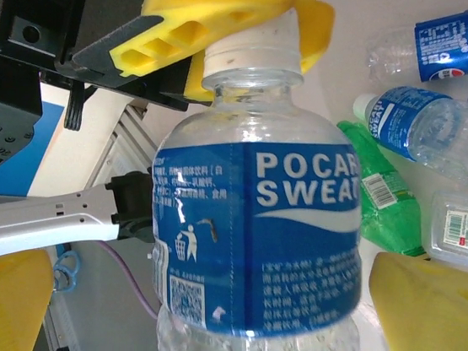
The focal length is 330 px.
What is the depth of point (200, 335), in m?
0.083
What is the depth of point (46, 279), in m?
0.092
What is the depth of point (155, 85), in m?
0.148
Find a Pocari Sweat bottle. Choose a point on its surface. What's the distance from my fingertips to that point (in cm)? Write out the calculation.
Where the fingertips would meet: at (211, 267), depth ~ 9.4 cm
Pocari Sweat bottle: at (255, 257), depth ~ 7.6 cm
Forward = object depth - fingertip depth = 7.6 - 9.4 = -1.8 cm
Right of the fingertips ~ 1.0 cm
Down from the fingertips ~ -0.9 cm
Total distance = sqrt(forward**2 + right**2 + down**2) = sqrt((-1.8)**2 + 1.0**2 + (-0.9)**2) = 2.2 cm
